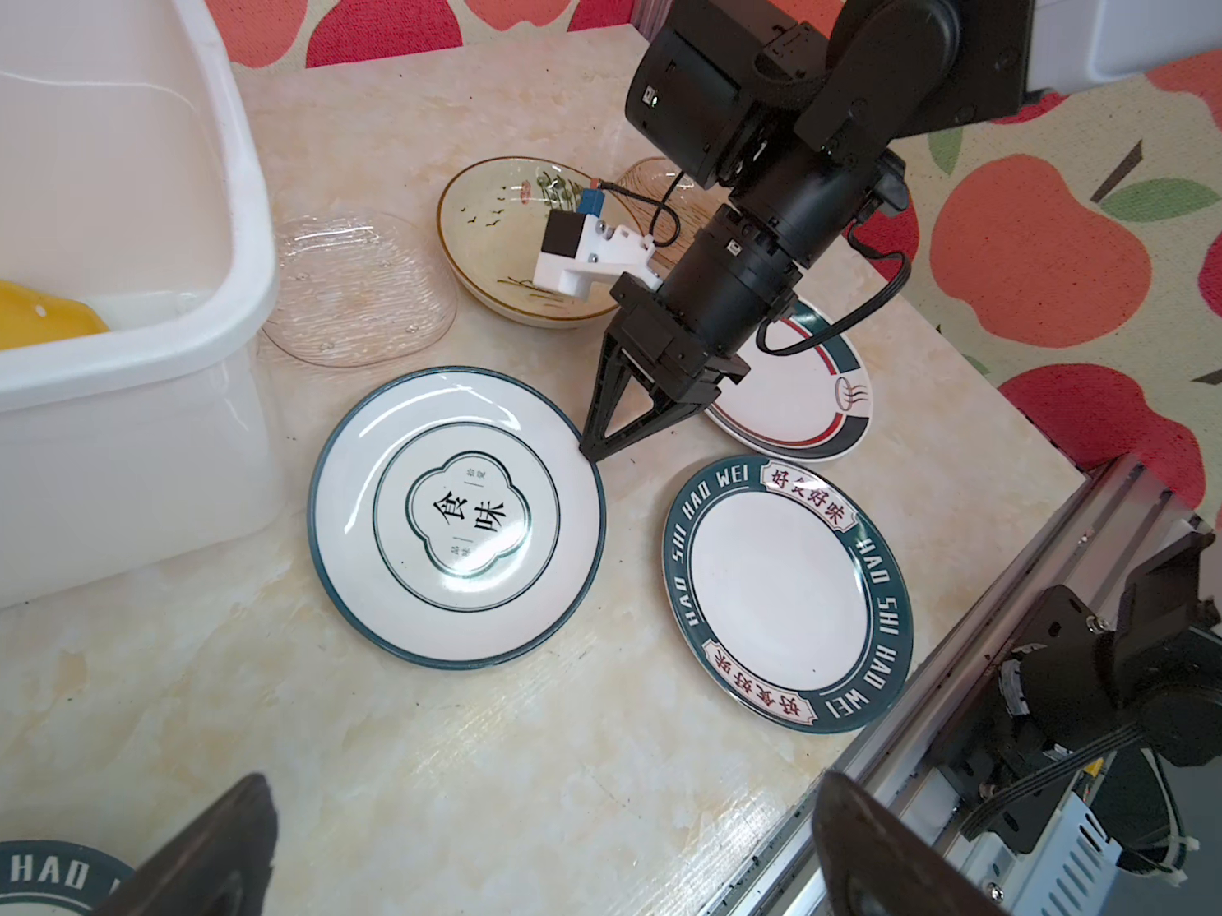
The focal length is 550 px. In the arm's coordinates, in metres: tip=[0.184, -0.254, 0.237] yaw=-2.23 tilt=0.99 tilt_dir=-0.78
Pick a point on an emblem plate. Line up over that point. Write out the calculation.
Emblem plate: at (459, 516)
Spot straight below the gripper: (457, 814)
Error right in the picture ≈ -0.010 m
Error up in the picture ≈ 0.158 m
Picture right, in the arm's axes = (cos(yaw), sin(yaw)) = (cos(-2.23), sin(-2.23)) = (-0.612, -0.790)
Picture up, in the arm's axes = (-sin(yaw), cos(yaw)) = (0.790, -0.612)
Move = error right · picture right + error up · picture up = -0.010 · (-0.612, -0.790) + 0.158 · (0.790, -0.612) = (0.131, -0.089) m
Target = tip + move = (0.184, -0.254) + (0.131, -0.089) = (0.315, -0.343) m
Distance to move = √(0.131² + (-0.089)²) = 0.158 m
Lined up already (within 0.02 m)? 0.158 ≥ 0.02, so no
